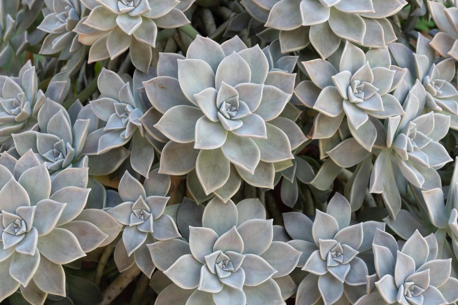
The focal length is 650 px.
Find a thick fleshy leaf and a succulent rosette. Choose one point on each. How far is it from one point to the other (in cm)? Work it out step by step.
Thick fleshy leaf: pixel (60, 246), depth ≈ 44.0 cm
Succulent rosette: pixel (223, 116), depth ≈ 44.8 cm
Difference in the image plane ≈ 14.1 cm
Depth difference = 44.8 - 44.0 = 0.8 cm
Total distance = √(difference in the image plane² + depth difference²) = √(14.1² + 0.8²) = 14.1 cm
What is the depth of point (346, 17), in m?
0.485
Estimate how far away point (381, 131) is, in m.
0.488
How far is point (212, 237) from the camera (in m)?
0.457
